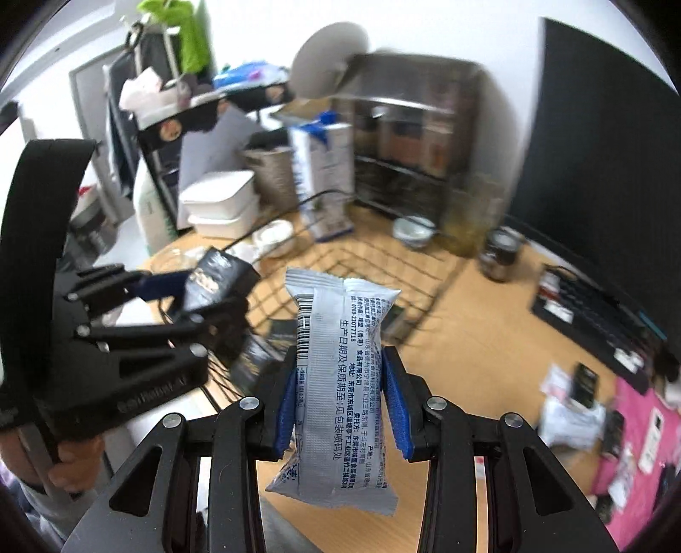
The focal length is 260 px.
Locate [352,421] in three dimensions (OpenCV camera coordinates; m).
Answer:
(0.005, 0.053, 0.094)

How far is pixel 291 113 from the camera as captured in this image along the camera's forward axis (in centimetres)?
50.6

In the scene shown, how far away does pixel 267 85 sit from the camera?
1.509ft

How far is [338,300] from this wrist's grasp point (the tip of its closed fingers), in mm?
33

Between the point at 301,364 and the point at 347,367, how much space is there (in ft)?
0.062

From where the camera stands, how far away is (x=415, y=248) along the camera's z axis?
16.87 inches

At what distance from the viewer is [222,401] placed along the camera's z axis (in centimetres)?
27.2

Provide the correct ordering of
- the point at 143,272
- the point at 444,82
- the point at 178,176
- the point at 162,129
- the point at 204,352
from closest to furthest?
the point at 204,352 < the point at 143,272 < the point at 444,82 < the point at 162,129 < the point at 178,176

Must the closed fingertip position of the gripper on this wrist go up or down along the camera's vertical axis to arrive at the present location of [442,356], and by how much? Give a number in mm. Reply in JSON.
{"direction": "down", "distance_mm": 51}

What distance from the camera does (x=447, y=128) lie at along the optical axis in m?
0.311

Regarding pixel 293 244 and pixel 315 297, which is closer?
pixel 315 297

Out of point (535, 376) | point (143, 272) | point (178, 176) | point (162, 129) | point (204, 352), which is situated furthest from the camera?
point (178, 176)

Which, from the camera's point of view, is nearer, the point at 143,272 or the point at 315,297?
the point at 315,297

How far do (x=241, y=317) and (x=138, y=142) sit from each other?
0.497 m

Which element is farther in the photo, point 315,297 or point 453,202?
point 453,202

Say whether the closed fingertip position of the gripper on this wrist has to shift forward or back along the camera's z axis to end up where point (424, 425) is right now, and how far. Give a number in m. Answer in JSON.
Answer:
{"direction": "back", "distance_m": 0.058}

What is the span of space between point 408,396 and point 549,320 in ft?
1.216

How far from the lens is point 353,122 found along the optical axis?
1.367 feet

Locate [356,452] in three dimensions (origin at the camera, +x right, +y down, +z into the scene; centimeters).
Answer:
(0.7, 6.6, 8.9)

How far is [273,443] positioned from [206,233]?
518mm

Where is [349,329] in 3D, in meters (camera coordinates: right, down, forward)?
(0.004, 0.018, 0.110)

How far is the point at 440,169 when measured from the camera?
36.0 centimetres

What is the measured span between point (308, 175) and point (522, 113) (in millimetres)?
398

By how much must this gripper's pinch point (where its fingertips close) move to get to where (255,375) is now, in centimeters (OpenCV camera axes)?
(-9.1, 5.9, 13.0)

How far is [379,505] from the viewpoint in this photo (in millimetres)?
86

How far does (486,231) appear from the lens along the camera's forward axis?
373mm

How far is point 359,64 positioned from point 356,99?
106mm
